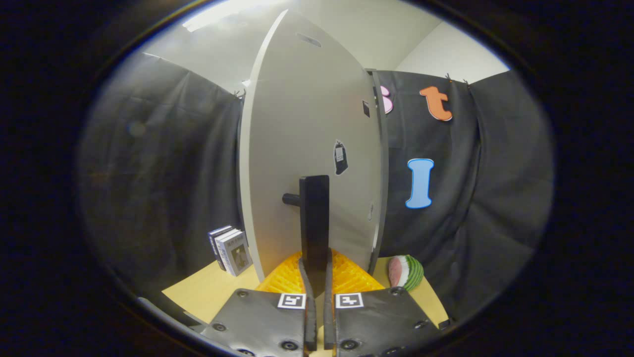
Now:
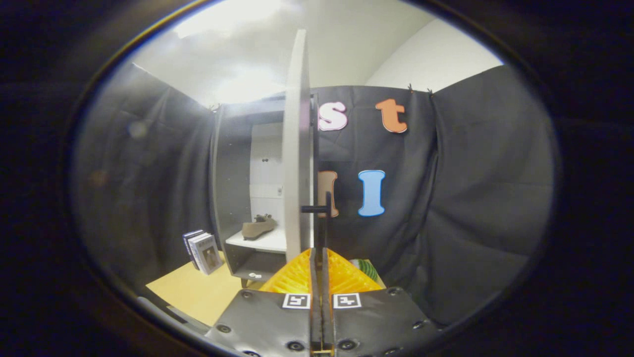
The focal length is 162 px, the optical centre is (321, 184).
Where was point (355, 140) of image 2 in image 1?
[402, 126]
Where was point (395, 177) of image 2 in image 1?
[442, 167]
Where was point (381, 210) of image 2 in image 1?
[428, 202]
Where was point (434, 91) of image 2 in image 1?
[470, 82]
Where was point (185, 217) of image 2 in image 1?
[211, 212]
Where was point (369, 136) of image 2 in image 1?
[415, 123]
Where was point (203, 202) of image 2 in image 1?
[231, 194]
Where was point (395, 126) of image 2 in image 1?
[441, 114]
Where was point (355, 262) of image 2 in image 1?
[401, 257]
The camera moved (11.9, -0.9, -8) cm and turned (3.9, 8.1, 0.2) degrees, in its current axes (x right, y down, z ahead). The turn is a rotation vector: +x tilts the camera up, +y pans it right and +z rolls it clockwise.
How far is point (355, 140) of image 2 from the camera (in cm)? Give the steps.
Match in image 1: (402, 126)
Lens distortion: too large to triangulate
Estimated depth ~ 83.1 cm
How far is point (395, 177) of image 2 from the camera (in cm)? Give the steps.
Match in image 1: (442, 167)
Lens distortion: too large to triangulate
Estimated depth ~ 82.2 cm
